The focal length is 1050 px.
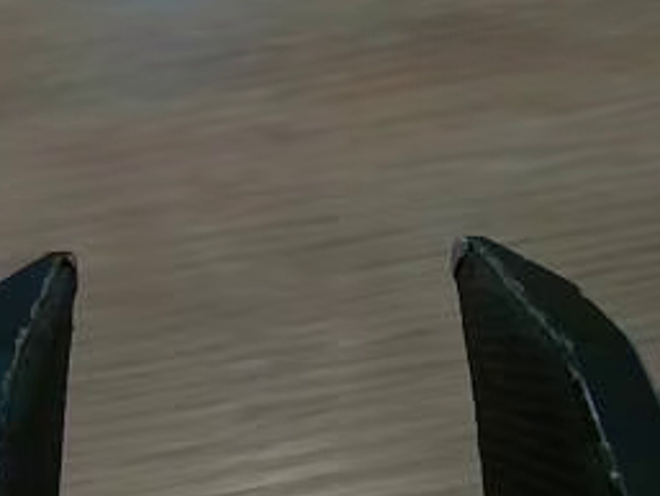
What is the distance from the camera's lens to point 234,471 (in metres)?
0.139

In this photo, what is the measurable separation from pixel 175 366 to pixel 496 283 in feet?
0.207

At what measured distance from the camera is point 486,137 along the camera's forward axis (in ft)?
0.587

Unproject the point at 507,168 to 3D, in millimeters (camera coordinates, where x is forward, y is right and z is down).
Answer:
(175, 28, -13)

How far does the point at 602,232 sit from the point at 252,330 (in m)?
0.055

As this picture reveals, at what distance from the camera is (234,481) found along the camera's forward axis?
138 mm

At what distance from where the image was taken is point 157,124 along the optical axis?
18.1 centimetres

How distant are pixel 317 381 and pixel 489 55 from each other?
0.073m

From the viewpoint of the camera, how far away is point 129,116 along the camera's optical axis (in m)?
0.182

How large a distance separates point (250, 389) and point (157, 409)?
13 millimetres

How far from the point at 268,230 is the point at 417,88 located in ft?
0.131

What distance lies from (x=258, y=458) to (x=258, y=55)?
0.264 ft

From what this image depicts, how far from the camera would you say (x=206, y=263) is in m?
0.163

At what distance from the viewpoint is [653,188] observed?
6.74 inches

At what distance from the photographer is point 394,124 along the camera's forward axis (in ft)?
0.593

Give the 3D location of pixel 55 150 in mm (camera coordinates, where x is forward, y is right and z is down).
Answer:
(177, -47, -17)

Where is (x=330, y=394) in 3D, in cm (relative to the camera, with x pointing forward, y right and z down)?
(14.8, 0.0, 2.0)

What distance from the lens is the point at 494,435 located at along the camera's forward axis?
0.327ft
